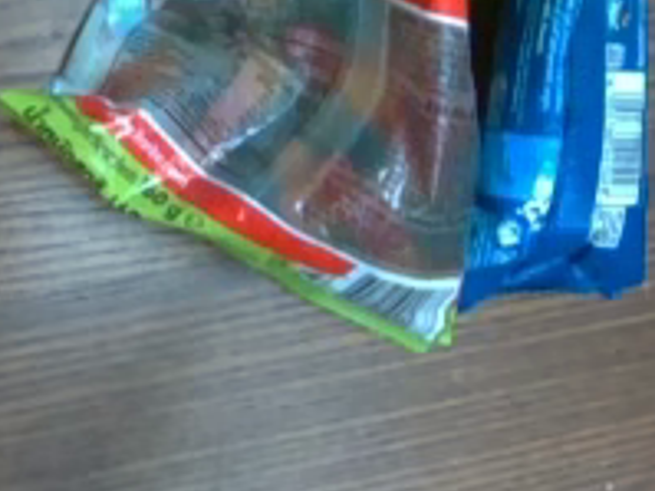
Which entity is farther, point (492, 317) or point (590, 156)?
point (492, 317)

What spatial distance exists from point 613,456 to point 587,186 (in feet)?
0.297

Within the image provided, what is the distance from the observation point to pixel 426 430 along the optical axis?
0.317m

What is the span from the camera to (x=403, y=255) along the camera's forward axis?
0.272m

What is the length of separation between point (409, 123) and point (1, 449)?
13.7 cm

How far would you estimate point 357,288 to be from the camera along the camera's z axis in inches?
10.85

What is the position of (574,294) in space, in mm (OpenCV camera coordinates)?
(72, 14, 329)

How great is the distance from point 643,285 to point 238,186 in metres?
0.139

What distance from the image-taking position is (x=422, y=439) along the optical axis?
317 millimetres

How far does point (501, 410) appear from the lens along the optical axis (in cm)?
32.4

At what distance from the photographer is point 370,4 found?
26.0 cm

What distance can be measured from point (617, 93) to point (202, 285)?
122 millimetres

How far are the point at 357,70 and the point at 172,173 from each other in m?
0.053

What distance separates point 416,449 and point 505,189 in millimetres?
81

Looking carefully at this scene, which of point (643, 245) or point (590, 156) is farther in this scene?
point (643, 245)

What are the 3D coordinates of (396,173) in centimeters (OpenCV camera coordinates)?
(1.6, -1.8, 26.7)

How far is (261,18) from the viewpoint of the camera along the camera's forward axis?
27.2 centimetres

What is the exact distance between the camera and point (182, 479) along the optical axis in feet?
0.975

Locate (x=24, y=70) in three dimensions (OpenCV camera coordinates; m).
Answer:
(-0.082, -0.047, 0.279)

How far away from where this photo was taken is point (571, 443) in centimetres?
33.1
